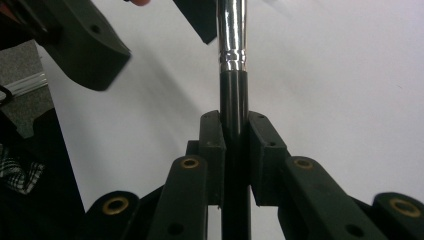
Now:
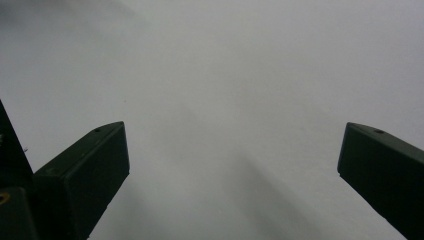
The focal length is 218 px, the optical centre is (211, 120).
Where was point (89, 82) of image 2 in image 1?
[166, 152]
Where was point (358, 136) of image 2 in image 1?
on the gripper
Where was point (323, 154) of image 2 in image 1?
out of view
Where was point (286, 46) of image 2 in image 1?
[380, 156]
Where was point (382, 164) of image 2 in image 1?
on the gripper
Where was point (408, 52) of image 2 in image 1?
out of view
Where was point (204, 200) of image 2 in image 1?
out of view
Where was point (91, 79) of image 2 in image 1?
[168, 149]
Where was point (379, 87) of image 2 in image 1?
out of view
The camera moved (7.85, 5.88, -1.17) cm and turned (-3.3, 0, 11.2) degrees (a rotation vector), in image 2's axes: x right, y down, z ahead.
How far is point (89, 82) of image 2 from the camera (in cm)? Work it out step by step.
Match in image 1: (166, 152)
Lens distortion: small
Without the rotation = (166, 152) rotated by (3.3, 0, -11.2) degrees = (172, 147)
Parallax in x = 172 - 89 = 83 px
Pixels from centre = 172 - 211 = -39 px
Depth = (focal length * move right - pixels from centre * move ahead) / parallax = (218 * 7.85 - (-39) * (-1.17)) / 83 = (1711.3 - 45.63) / 83 = 1665.67 / 83 = 20.1 cm
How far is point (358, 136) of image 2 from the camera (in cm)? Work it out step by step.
Match in image 1: it moves with the camera, so can't triangulate
Depth by eye: about 8.4 cm
